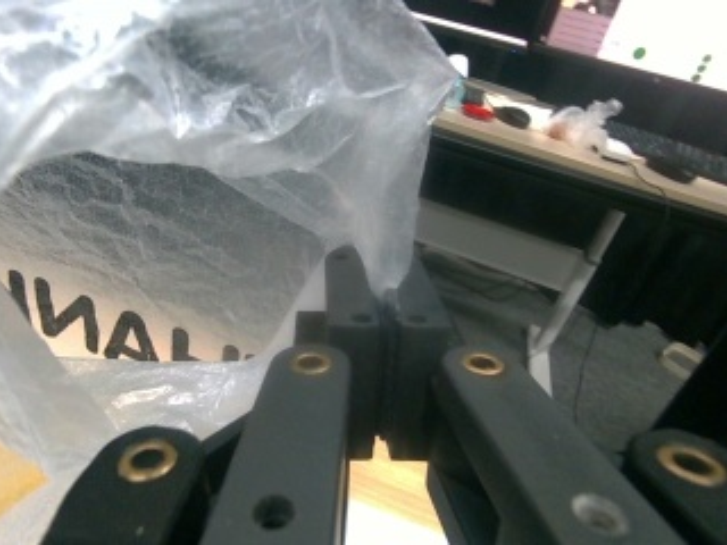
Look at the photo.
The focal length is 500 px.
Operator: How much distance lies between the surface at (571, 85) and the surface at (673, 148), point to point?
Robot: Best guess: 34.5 centimeters.
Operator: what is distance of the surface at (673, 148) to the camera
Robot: 117.5 centimeters, roughly.
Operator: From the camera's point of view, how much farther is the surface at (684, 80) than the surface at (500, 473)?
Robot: I'd say 113.9 centimeters.
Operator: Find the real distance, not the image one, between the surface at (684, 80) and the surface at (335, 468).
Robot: Straight line: 144.2 centimeters.
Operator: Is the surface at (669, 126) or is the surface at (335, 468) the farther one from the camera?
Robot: the surface at (669, 126)
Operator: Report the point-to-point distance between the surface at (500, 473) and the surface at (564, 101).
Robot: The distance is about 155.8 centimeters.
